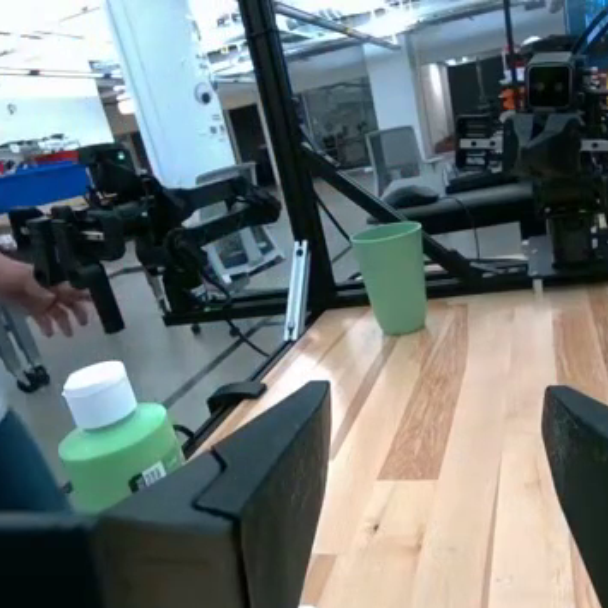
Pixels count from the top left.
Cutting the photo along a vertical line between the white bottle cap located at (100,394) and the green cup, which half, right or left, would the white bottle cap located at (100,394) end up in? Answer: Left.
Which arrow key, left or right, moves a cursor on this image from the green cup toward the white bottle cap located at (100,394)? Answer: Left.
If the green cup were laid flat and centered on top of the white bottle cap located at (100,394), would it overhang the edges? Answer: Yes.
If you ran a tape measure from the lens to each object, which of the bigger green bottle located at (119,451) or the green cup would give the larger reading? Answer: The green cup.
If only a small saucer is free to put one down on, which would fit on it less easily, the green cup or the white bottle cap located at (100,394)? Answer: The green cup.
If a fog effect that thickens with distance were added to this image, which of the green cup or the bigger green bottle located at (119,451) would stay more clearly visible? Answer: The bigger green bottle.
